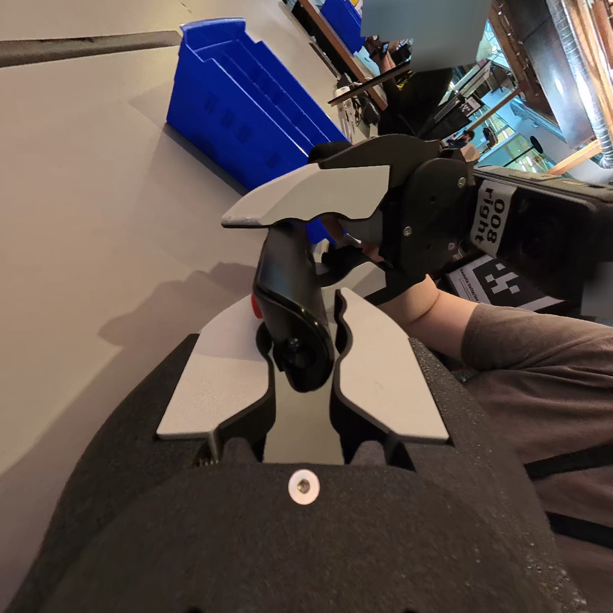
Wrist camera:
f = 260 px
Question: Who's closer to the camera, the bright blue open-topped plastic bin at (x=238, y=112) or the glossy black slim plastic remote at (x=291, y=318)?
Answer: the glossy black slim plastic remote

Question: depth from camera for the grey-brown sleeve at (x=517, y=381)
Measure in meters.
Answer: 0.347m

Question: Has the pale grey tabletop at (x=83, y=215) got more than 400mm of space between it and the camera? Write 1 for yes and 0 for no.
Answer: 0

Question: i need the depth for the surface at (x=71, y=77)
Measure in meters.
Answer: 0.267m

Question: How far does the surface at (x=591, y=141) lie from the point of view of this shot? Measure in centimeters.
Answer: 493.0cm

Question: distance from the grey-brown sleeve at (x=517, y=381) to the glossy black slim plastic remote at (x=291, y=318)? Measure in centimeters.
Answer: 41.1cm

